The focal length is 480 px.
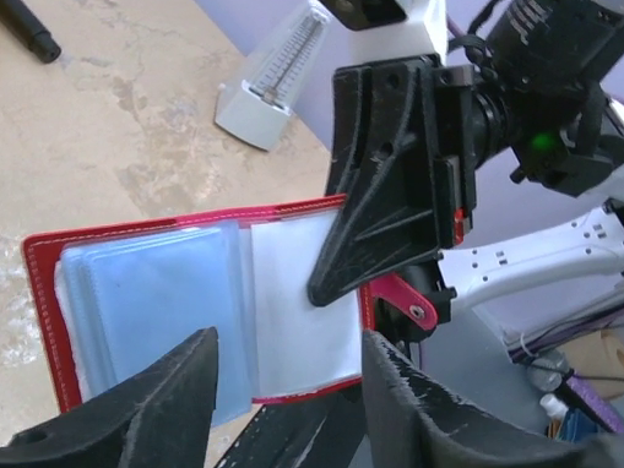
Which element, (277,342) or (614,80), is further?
(614,80)

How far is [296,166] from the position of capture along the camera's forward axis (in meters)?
0.753

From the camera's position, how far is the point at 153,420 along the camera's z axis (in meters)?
0.082

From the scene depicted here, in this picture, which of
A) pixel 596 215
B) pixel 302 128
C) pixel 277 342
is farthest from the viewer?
pixel 302 128

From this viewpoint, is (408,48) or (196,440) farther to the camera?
(408,48)

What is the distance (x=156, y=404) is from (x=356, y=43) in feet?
0.759

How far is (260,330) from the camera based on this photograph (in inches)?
8.58

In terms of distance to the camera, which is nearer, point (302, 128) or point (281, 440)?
point (281, 440)

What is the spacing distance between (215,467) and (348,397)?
0.184 metres

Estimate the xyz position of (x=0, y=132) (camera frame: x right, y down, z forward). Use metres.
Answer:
(-0.309, -0.100, 0.476)

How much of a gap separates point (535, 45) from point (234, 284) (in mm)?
207

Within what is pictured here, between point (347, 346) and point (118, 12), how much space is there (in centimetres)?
65.2

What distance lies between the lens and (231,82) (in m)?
0.697

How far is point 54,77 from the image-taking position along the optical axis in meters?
0.557

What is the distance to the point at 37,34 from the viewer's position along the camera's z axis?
542mm

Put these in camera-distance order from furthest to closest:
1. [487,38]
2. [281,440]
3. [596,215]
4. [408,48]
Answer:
[596,215] → [281,440] → [487,38] → [408,48]

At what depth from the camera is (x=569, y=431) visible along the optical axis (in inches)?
27.49

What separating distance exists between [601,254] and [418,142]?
1.179 ft

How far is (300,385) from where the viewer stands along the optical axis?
0.233m

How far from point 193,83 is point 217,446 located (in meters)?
0.506

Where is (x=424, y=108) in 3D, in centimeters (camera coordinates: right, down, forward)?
(5.4, -6.0, 23.2)

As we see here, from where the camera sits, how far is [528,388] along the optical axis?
0.795 m

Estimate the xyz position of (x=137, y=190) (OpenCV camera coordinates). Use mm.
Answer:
(-196, -48, 540)
